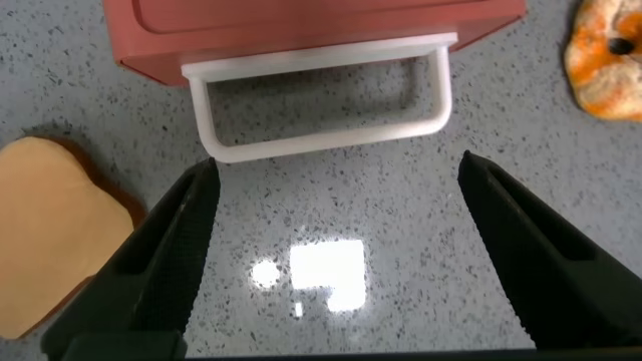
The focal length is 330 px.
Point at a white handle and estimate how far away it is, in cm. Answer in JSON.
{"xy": [217, 70], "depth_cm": 16.7}
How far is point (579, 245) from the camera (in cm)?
7.6
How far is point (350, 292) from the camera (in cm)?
24.5
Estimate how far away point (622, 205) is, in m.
0.26
